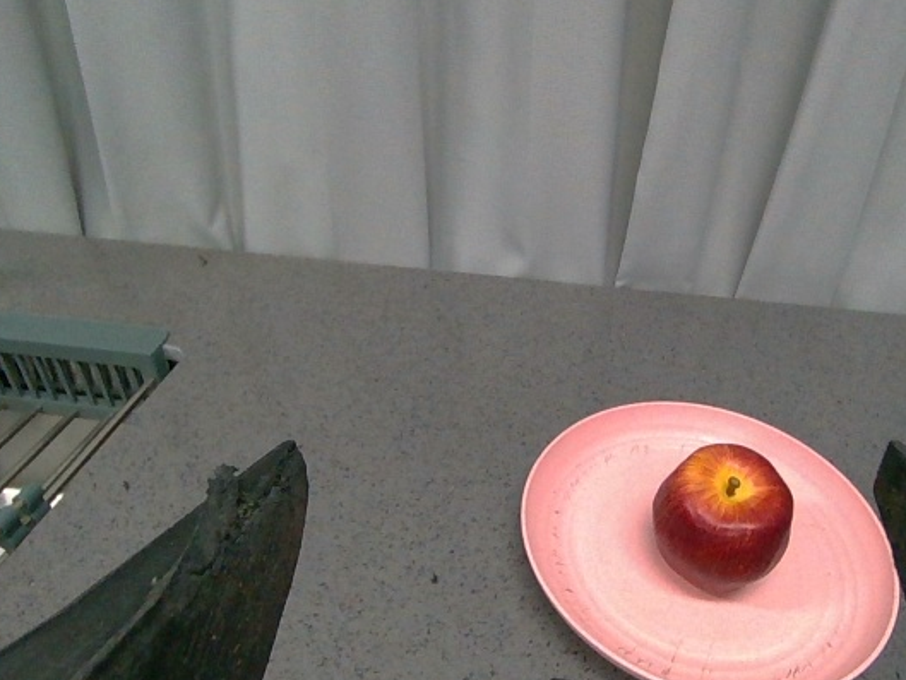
<question>How far vertically does the apple sit from the gripper's forward line, in the gripper's own frame?</question>
<answer>down: 205 millimetres</answer>
<question>I want to know how far the apple is from the camera.</question>
<answer>about 374 millimetres</answer>
<question>From the jaws, how far left or right is the apple?</question>
<answer>right: 102 millimetres</answer>
